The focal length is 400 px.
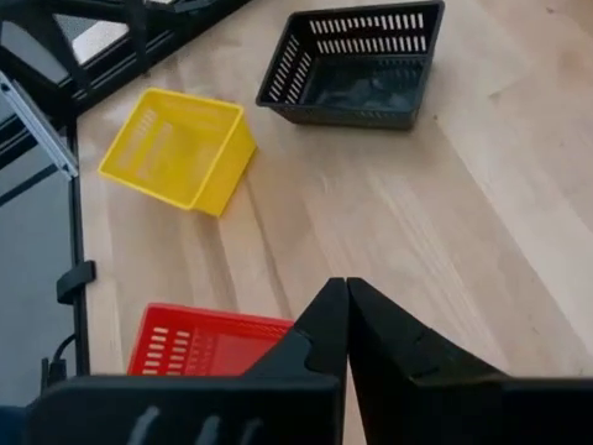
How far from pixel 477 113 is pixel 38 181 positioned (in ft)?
7.661

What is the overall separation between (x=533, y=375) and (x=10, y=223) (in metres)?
2.457

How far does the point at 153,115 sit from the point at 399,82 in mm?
273

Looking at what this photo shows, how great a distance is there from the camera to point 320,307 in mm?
85

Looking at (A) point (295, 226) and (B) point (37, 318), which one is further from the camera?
(B) point (37, 318)

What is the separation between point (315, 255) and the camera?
0.357 m

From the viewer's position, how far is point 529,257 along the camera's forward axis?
286 mm

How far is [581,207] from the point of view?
0.931 ft

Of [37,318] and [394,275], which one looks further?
[37,318]

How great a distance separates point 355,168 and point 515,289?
0.168 m

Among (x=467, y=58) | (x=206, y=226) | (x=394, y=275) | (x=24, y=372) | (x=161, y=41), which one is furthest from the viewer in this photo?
(x=24, y=372)

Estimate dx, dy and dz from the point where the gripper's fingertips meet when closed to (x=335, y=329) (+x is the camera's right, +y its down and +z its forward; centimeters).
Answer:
(-0.6, 0.0, -3.5)

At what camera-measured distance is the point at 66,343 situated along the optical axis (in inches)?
16.87

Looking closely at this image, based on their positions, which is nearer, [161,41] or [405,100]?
[405,100]

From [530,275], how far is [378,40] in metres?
0.255

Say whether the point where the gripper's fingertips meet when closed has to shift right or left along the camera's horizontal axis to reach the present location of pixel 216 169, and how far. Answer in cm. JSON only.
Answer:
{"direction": "left", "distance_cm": 8.7}

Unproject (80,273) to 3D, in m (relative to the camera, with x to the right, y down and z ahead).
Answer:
(-0.247, 0.059, 0.463)

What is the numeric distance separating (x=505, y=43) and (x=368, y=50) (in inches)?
4.93

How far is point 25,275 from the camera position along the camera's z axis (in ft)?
6.184

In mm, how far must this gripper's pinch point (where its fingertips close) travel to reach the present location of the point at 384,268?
227

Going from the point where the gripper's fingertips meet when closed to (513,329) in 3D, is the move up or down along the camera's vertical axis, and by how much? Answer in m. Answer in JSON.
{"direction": "down", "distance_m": 0.055}

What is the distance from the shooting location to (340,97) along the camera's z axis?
1.339 feet

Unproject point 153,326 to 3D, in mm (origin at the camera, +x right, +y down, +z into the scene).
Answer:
(-120, 88, 340)

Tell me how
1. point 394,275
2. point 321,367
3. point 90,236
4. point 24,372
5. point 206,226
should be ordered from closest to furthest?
point 321,367 → point 394,275 → point 206,226 → point 90,236 → point 24,372

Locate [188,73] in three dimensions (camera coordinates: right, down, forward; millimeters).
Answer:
(-140, -194, 525)

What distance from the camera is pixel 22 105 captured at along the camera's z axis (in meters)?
0.517

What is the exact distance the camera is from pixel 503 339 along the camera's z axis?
0.902 feet
